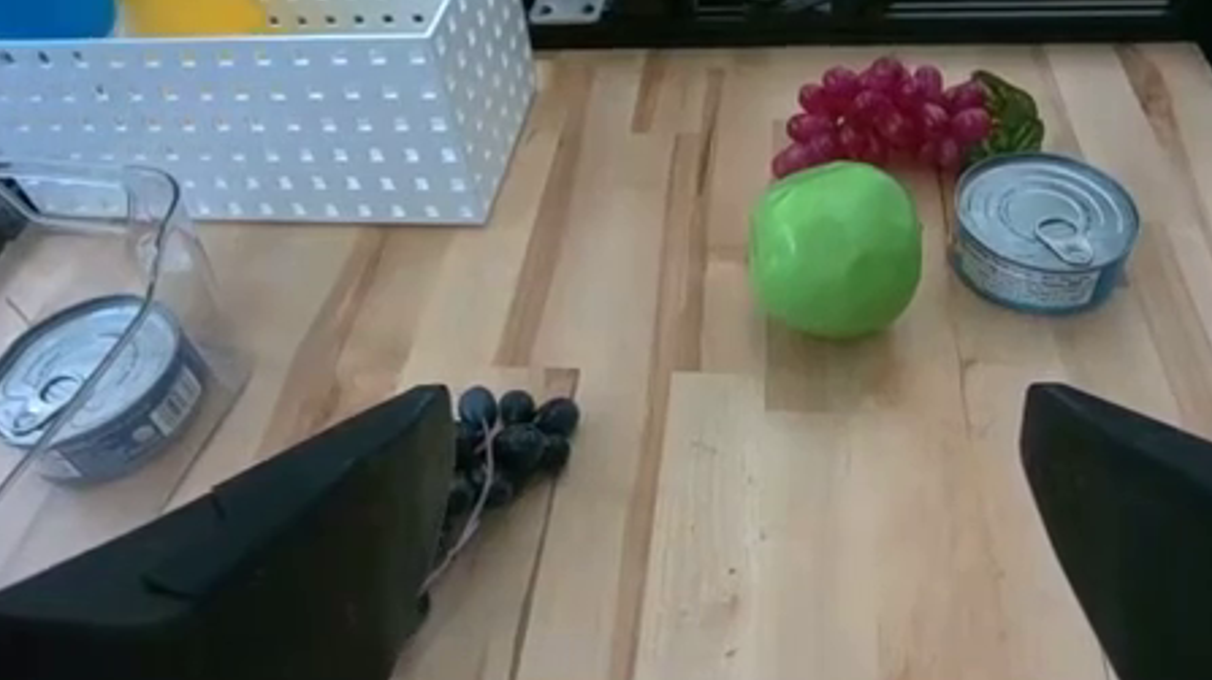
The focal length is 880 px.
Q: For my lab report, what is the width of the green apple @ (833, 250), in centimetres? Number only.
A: 7.5
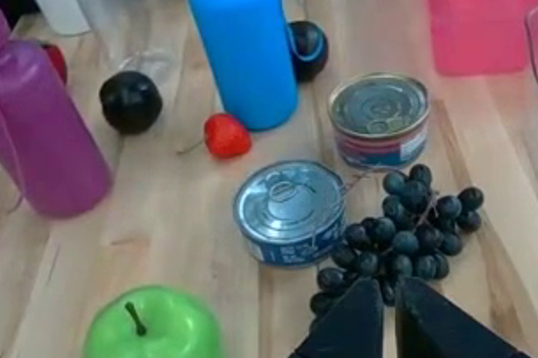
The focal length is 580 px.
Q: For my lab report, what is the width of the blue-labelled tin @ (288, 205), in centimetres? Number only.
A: 7.8
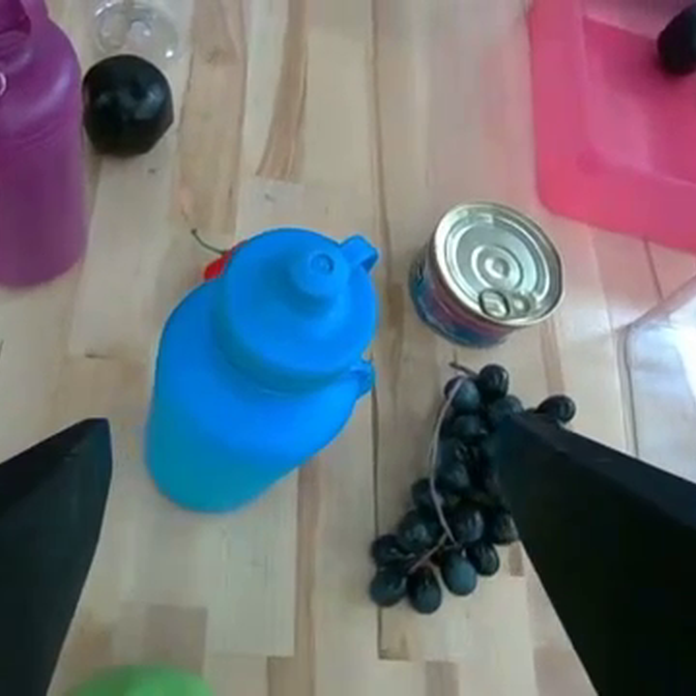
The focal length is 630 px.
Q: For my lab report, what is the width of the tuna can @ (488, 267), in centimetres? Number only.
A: 8.1
